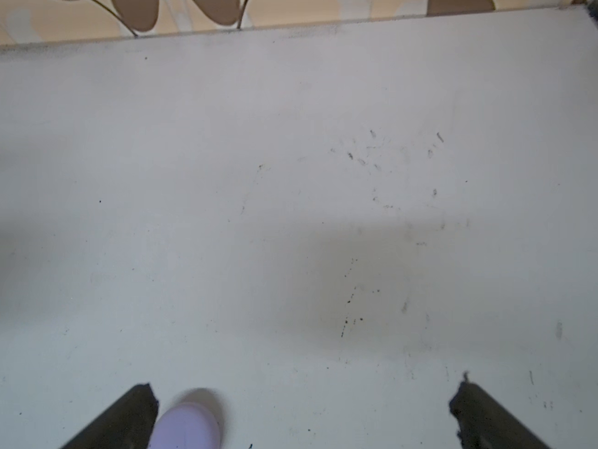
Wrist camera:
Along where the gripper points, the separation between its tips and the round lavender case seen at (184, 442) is 69 mm.
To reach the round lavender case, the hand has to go left.
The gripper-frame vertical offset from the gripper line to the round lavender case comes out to 137 mm down.
